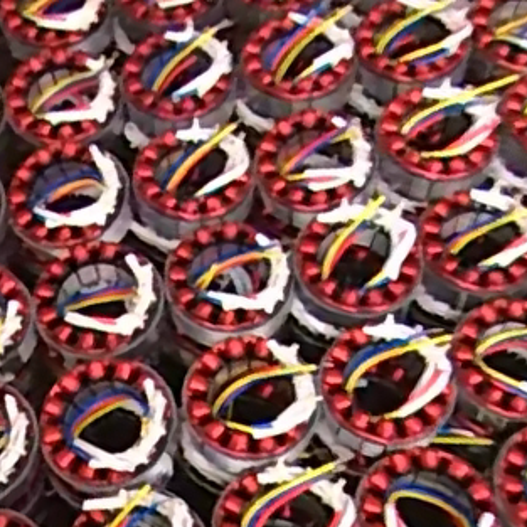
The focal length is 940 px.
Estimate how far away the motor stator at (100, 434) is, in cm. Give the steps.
Endpoints: (39, 426), (177, 426)
Real span: about 8.9 cm
Apparent span = 177 - 39 = 138 px
Depth = focal length * real span / apparent span = 940 * 8.9 / 138 = 60.6 cm
